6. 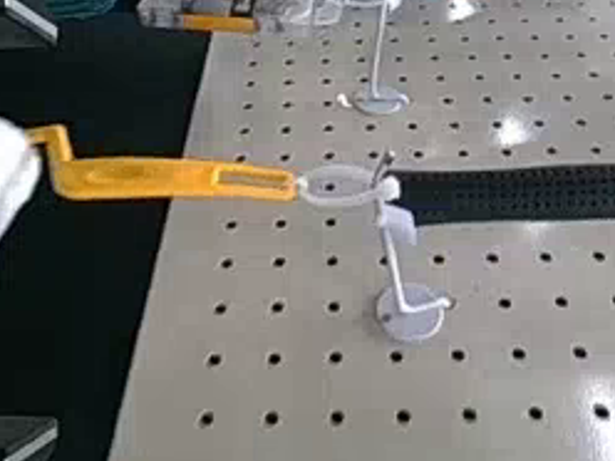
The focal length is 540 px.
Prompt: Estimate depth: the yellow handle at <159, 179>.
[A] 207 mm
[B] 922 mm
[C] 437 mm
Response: A

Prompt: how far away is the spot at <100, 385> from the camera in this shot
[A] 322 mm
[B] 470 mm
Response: A

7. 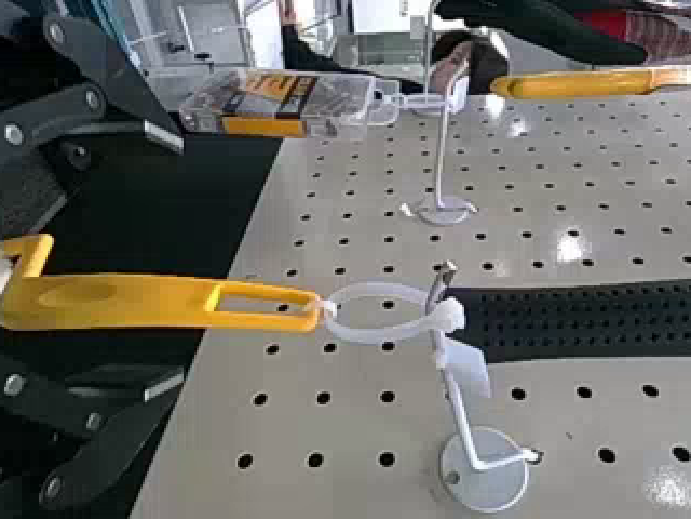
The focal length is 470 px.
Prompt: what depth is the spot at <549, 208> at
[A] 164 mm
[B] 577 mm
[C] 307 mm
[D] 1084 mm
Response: C

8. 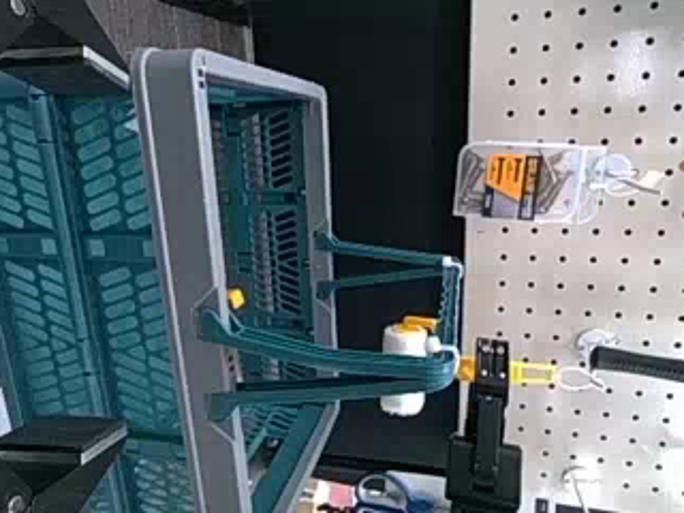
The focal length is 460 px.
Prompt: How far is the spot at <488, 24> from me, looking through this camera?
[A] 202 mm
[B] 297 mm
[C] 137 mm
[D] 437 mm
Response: D

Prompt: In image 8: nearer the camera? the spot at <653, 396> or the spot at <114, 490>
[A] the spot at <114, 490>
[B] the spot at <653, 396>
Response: A

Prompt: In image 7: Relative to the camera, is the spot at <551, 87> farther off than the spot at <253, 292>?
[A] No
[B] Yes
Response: B

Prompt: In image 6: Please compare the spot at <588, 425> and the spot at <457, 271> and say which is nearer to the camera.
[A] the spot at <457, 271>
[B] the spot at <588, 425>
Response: B

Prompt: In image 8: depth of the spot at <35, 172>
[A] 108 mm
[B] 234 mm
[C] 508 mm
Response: B

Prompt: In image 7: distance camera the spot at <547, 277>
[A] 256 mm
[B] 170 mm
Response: A

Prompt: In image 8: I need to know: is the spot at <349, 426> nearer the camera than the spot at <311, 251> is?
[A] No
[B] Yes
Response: A

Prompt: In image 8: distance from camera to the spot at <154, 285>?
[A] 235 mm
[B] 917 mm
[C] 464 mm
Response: A

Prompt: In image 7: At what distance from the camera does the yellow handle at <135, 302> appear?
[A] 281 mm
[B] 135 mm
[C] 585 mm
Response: B

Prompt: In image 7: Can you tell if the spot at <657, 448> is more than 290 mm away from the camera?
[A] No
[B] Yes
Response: A

